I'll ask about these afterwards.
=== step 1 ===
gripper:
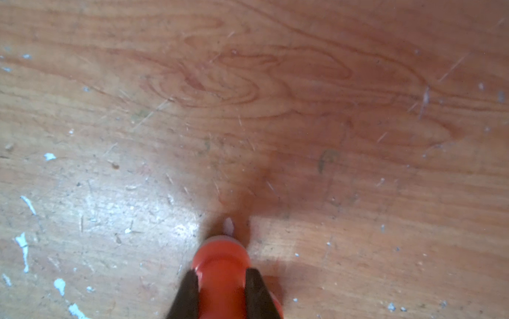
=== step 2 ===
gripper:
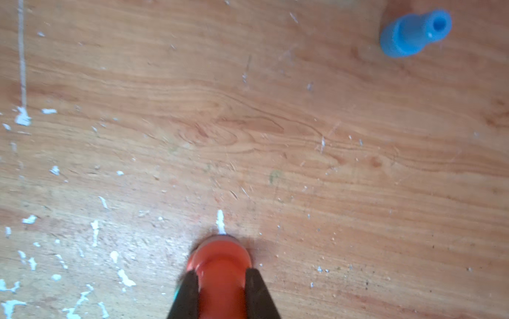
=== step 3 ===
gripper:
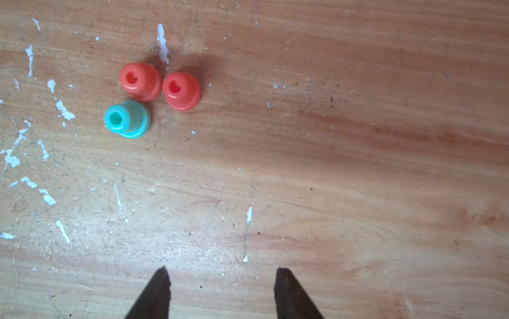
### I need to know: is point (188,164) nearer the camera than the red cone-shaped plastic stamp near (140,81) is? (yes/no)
No

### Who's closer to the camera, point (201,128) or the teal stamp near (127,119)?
That would be the teal stamp near (127,119).

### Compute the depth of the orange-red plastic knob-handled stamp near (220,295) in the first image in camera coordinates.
Approximately 3.4 inches.

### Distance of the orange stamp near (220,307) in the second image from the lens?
Maybe 3.2 inches.

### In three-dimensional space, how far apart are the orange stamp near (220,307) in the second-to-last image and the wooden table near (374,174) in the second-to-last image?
It comes to 7.1 inches.

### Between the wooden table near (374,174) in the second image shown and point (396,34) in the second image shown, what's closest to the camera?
That would be point (396,34) in the second image shown.

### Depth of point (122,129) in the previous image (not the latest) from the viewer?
Close to 7.1 inches.

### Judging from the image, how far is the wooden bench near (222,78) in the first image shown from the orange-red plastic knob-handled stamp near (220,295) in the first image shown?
About 2.9 inches, straight-line.

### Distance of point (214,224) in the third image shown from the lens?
Approximately 7.8 inches.

